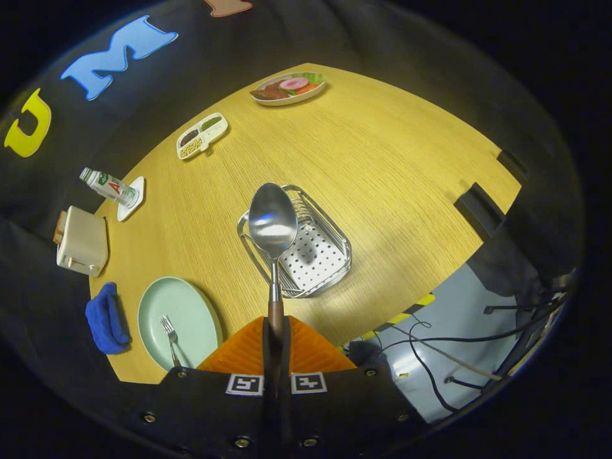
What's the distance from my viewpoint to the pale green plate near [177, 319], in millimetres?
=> About 254 mm
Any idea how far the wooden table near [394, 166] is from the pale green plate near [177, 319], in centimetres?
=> About 42.0 cm
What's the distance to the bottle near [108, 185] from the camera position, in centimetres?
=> About 34.6 cm
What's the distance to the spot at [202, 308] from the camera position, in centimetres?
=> About 24.4 cm
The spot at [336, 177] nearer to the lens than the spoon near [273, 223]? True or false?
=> False
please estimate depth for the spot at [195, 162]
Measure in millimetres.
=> About 427 mm
